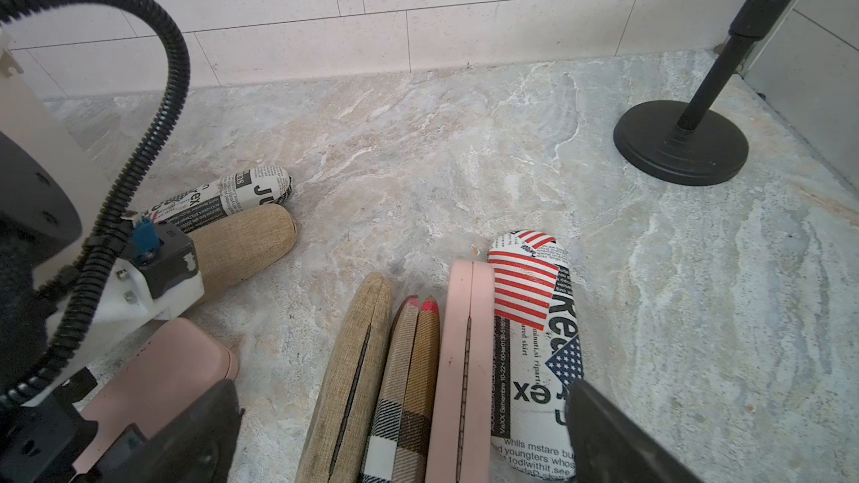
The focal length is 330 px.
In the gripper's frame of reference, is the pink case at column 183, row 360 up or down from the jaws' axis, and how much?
Go 130 millimeters down.

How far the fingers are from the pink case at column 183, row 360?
Close to 243 millimeters.

